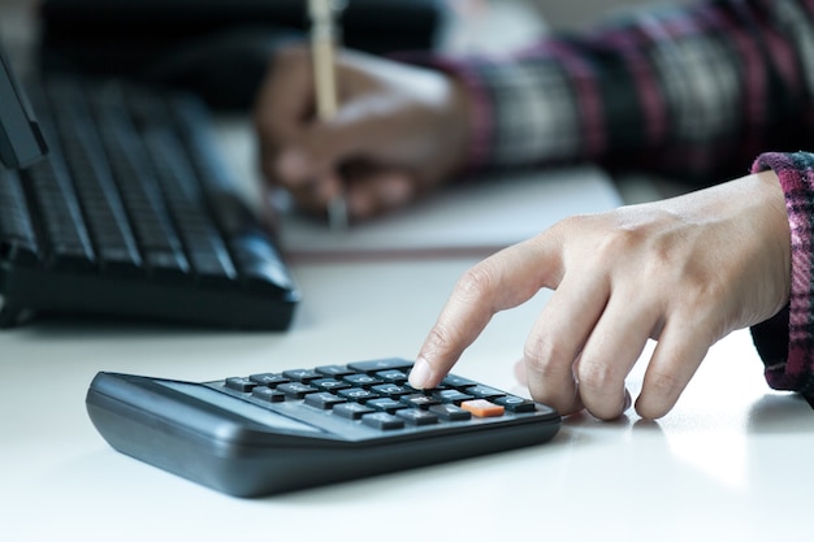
What depth does the camera see the spot at (139, 443) at in cm? 59.3
In this picture, how far from the camera is the black calculator at (308, 424) in cm? 58.5
If I'm looking through this camera, how far away is the spot at (576, 416) in cm? 64.0
